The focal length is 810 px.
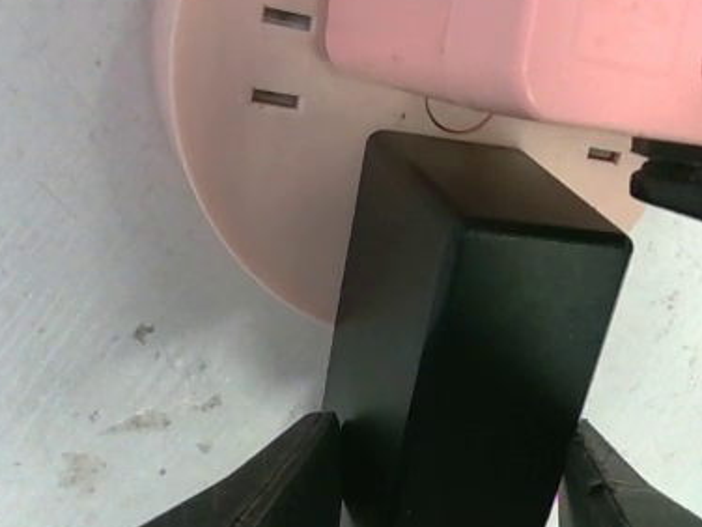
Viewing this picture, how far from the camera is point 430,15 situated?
0.314ft

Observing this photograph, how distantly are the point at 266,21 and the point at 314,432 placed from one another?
0.07 meters

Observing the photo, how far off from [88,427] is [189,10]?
0.09 metres

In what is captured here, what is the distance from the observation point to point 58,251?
164mm

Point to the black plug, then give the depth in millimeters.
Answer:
(482,370), 115 millimeters

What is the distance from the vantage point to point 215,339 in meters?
0.18

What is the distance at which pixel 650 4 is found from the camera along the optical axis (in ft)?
0.26

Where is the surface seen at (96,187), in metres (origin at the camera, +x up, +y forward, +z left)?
(0.014, 0.162, 0.047)

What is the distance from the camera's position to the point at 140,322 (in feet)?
0.57

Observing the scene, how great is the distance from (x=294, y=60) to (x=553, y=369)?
63 mm

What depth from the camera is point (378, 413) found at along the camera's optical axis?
5.00 inches

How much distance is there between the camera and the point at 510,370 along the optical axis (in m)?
0.12

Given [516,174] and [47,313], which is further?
[47,313]

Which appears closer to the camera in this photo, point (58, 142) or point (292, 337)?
point (58, 142)

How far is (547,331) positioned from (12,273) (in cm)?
10.3

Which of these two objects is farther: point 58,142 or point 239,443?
point 239,443

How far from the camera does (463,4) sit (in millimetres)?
88

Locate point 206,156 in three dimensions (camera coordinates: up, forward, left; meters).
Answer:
(0.017, 0.137, 0.022)
